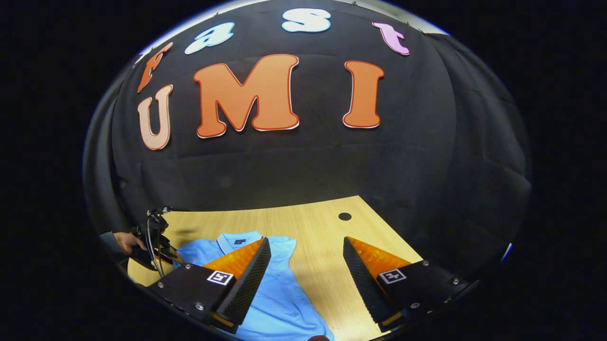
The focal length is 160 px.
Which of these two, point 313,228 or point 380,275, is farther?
point 313,228

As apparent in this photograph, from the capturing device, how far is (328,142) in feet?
1.727

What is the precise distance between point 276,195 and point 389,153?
525mm

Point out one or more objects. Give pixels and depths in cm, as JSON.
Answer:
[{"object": "black cloth wall", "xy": [308, 160], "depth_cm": 55.3}]

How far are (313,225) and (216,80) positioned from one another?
0.676 metres

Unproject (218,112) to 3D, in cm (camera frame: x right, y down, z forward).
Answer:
(-28.6, -23.4, 41.1)

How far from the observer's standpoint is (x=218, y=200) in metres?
0.573

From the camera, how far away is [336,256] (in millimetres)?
375

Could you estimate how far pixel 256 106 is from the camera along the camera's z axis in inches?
16.81

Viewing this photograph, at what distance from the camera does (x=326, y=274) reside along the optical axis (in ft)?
1.031

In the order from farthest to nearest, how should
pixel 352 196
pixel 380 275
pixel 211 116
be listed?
pixel 352 196 > pixel 211 116 > pixel 380 275

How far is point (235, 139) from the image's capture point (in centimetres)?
47.0

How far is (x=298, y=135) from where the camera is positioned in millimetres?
498

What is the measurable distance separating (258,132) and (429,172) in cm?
72.5

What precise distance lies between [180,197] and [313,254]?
0.631 metres

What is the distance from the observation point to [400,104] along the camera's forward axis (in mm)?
467

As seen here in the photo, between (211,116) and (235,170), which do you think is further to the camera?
(235,170)

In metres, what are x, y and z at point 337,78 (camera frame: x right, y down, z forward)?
(0.112, -0.368, 0.411)
